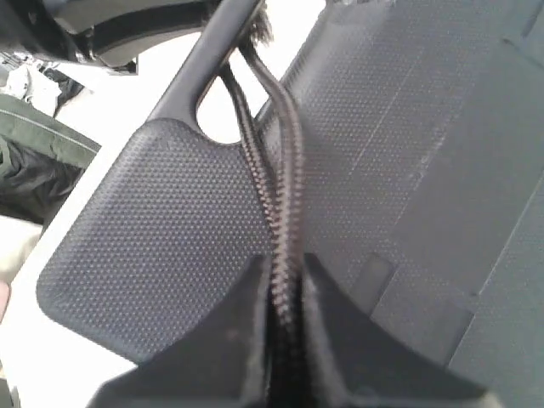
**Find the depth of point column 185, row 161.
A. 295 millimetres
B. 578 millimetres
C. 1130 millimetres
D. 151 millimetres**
D

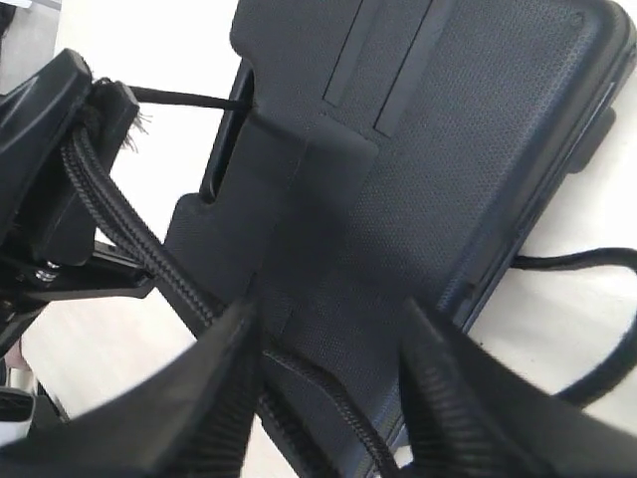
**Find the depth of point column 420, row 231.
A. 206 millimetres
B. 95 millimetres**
A

